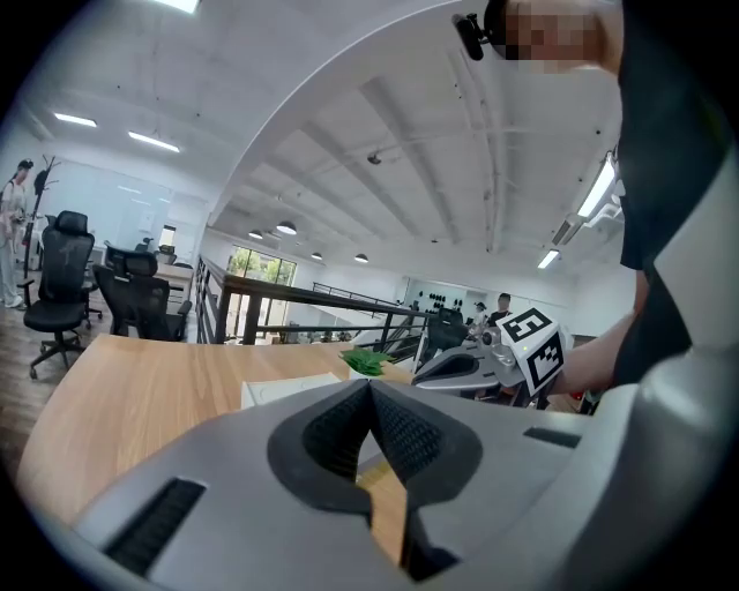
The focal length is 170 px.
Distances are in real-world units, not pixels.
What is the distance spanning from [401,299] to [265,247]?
18.150 feet

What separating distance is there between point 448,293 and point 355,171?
5051 millimetres

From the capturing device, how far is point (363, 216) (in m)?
5.493

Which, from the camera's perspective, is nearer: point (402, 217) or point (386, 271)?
point (402, 217)

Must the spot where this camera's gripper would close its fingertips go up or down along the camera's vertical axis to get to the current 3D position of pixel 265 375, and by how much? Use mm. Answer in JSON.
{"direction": "down", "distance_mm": 205}

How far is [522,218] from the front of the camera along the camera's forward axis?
312.5 centimetres

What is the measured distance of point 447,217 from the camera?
446.1 cm

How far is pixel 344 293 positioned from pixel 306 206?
3339mm

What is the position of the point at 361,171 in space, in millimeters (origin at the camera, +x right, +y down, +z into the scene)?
(-191, -2864, 3512)

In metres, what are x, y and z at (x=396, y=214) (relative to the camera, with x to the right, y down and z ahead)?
(0.787, -2.448, 4.909)

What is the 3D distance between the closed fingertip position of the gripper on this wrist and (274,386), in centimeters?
36.6

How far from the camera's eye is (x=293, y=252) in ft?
20.686

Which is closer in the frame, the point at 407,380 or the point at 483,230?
the point at 407,380

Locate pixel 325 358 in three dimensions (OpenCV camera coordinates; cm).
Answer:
(-20.7, 28.8, 75.9)

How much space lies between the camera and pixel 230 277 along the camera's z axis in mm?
652

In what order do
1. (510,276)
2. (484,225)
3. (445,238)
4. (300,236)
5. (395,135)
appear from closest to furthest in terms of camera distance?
1. (395,135)
2. (484,225)
3. (510,276)
4. (445,238)
5. (300,236)

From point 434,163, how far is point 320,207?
361.9 cm

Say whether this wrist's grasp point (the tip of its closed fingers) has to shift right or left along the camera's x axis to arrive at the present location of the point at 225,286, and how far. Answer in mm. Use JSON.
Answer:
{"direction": "left", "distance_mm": 649}

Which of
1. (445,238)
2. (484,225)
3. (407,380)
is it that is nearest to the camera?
(407,380)

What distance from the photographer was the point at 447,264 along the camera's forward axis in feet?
19.093

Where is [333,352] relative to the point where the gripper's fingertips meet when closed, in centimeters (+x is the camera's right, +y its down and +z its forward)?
(-19.7, 23.7, 74.3)

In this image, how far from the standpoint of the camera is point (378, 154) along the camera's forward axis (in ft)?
6.879

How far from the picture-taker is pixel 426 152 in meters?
2.495

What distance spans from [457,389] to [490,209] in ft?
13.973

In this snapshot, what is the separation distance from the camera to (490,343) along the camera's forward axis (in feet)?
0.691

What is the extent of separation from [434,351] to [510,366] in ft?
7.263

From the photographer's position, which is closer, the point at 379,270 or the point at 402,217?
the point at 402,217
